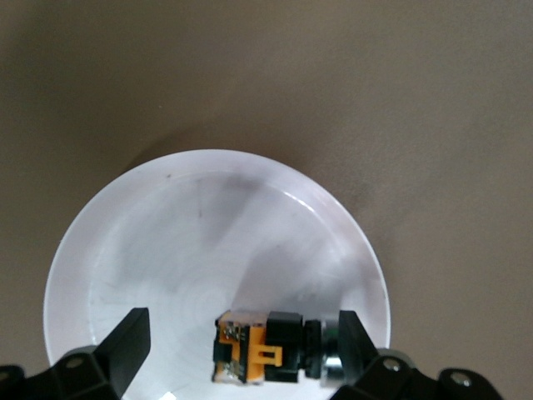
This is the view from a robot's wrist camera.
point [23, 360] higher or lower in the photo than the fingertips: lower
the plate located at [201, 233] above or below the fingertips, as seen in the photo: above
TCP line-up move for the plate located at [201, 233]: 27 millimetres left / 40 millimetres up
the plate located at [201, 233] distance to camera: 180 millimetres
